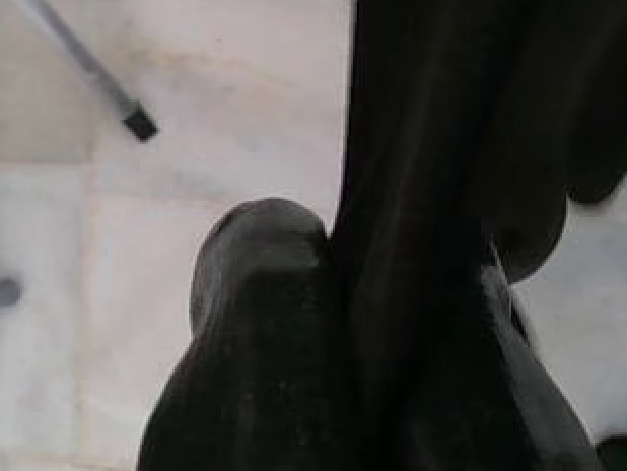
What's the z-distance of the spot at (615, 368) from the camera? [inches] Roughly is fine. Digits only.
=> 28
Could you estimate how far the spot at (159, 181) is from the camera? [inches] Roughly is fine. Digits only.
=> 32
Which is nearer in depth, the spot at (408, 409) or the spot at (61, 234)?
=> spot at (408, 409)
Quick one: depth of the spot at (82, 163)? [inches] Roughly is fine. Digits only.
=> 33
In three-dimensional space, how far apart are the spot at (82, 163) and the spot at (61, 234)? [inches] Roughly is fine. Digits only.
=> 3
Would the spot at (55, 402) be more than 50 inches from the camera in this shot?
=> nope
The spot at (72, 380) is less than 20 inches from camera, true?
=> nope
